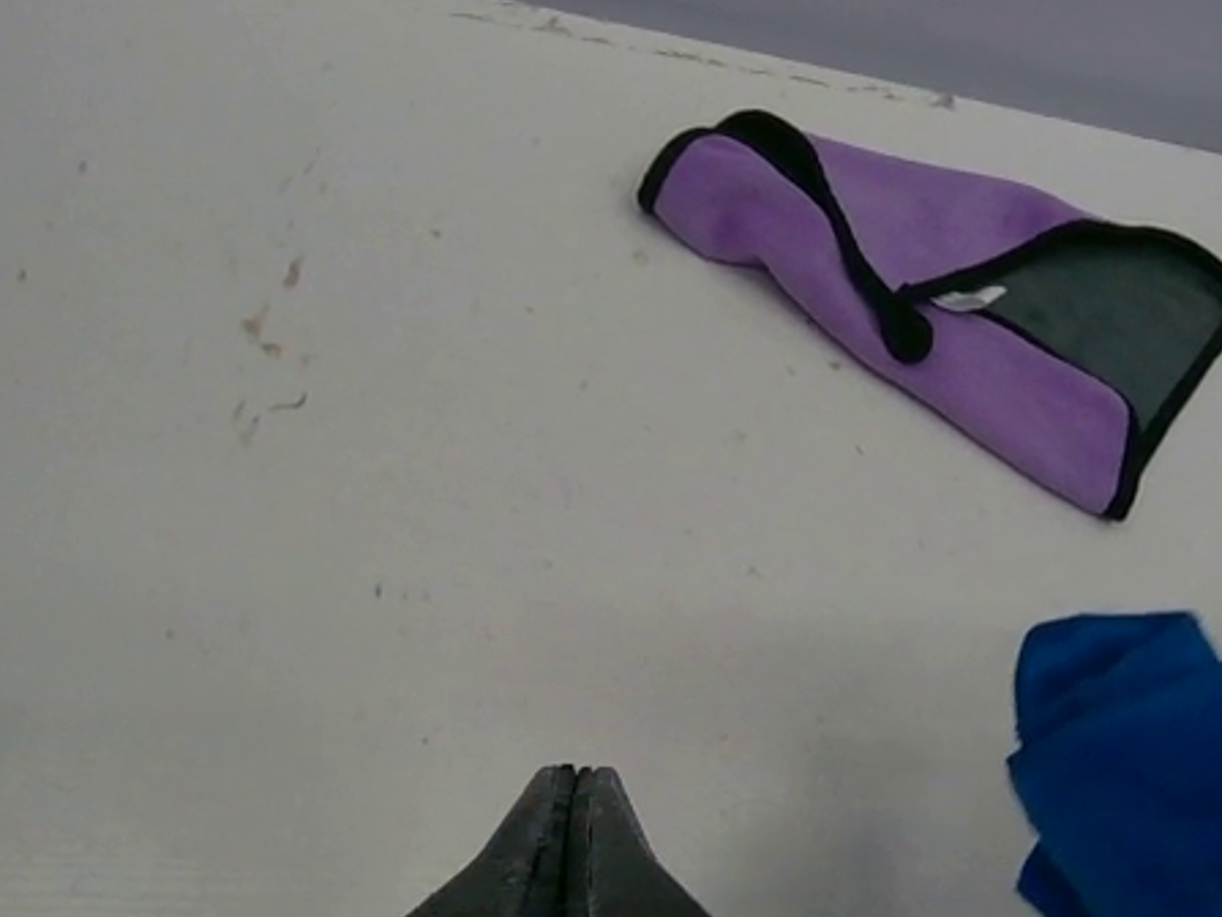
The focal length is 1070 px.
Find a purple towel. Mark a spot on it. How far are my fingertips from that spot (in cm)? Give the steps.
Where the fingertips would meet: pixel (580, 782), depth ~ 14.8 cm
Purple towel: pixel (1048, 326), depth ~ 56.0 cm
Forward = object depth - fingertip depth = 56.0 - 14.8 = 41.2 cm
Right of the fingertips ~ 22.5 cm
Down from the fingertips ~ -17.3 cm
Distance = sqrt(forward**2 + right**2 + down**2) = sqrt(41.2**2 + 22.5**2 + (-17.3)**2) = 50.0 cm
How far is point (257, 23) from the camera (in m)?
0.515
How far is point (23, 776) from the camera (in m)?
0.363
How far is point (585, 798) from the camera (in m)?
0.129
